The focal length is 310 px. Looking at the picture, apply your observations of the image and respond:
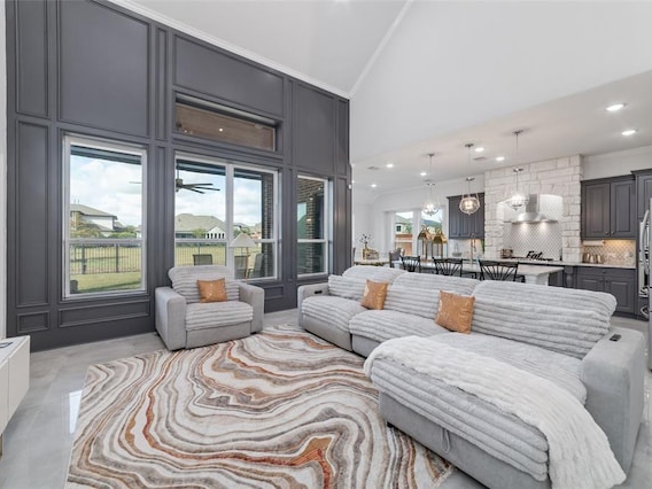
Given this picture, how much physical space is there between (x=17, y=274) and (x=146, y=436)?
9.14 feet

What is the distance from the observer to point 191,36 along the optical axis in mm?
4527

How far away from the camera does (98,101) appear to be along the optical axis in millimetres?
3876

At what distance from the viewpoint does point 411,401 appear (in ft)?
5.88

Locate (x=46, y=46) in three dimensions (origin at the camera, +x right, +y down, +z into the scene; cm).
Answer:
(-316, -224, 357)

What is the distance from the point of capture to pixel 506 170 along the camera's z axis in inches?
266

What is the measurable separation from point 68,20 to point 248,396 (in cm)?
468

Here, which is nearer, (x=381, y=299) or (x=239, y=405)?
(x=239, y=405)

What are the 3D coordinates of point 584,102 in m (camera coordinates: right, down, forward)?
(2.99, -1.63, 3.59)

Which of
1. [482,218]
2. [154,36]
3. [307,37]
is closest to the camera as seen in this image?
[154,36]

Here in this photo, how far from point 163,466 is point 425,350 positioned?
1636mm

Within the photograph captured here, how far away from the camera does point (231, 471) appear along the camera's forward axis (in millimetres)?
1690

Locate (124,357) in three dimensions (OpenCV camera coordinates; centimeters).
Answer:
(-214, 120, 334)

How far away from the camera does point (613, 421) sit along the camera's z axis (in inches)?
63.7

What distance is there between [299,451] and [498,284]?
2.14 m

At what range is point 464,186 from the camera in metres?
8.02

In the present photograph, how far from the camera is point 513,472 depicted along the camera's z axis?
1.40 m

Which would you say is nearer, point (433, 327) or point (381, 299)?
point (433, 327)

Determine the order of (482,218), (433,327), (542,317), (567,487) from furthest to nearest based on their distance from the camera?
(482,218)
(433,327)
(542,317)
(567,487)

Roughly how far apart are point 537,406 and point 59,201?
4.82 meters

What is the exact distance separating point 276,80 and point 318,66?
0.84 m

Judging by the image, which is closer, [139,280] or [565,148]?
[139,280]

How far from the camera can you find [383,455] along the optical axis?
179cm
